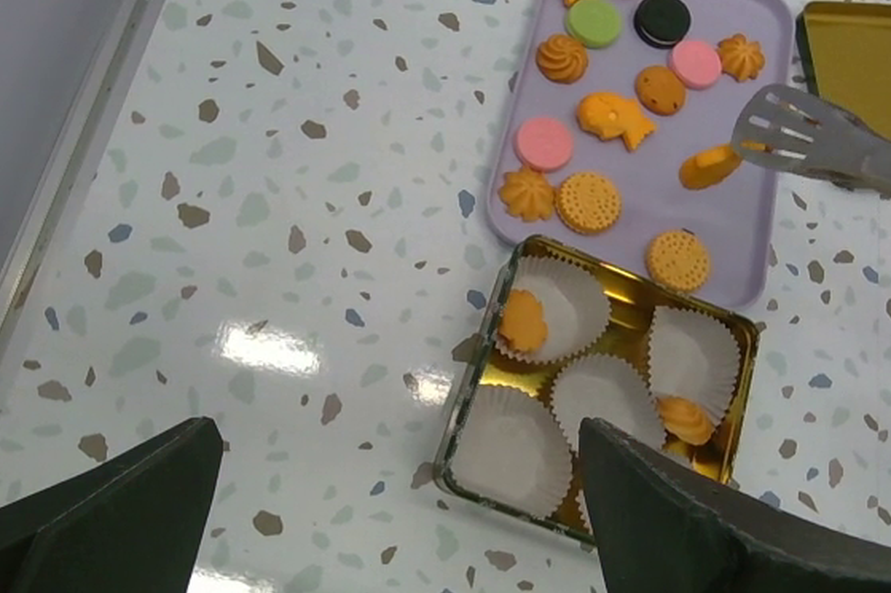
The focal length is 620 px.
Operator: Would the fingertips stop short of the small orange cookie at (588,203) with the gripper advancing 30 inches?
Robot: no
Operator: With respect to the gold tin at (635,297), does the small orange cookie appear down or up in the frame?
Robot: up
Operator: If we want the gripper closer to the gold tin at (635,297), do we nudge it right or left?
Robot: right
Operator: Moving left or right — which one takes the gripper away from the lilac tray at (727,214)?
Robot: left
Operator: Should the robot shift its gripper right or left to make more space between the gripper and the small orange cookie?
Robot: left
